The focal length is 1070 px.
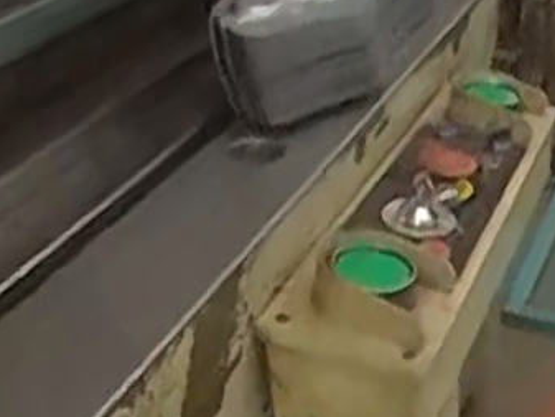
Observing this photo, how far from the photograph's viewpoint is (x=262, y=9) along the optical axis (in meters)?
1.02

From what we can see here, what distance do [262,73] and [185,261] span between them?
18.4 cm

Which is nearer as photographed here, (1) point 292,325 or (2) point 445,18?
(1) point 292,325

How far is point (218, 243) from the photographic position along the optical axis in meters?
0.96

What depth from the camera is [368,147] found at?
3.509 feet

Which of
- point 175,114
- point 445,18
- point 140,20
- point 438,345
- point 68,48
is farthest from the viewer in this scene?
point 445,18

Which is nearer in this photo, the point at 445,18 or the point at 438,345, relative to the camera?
the point at 438,345

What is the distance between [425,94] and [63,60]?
45.0cm

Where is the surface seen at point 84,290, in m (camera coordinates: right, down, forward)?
(-0.148, 0.063, 0.845)

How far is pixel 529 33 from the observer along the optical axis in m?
1.67

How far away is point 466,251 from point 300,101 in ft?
0.69

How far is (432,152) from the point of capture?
107.0 cm

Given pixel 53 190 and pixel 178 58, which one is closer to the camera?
pixel 53 190

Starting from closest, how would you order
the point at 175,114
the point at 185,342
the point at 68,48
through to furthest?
the point at 185,342 → the point at 68,48 → the point at 175,114

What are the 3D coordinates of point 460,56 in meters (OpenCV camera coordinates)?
(0.234, -0.195, 1.361)

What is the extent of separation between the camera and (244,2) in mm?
1012

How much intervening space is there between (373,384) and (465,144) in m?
0.38

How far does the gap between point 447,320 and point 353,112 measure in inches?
10.42

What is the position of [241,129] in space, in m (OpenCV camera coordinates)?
(-0.032, -0.071, 0.971)

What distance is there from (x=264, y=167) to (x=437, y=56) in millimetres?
393

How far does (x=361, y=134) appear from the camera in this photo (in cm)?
105.0

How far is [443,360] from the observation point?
846 mm

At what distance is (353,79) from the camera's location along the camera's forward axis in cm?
104.8
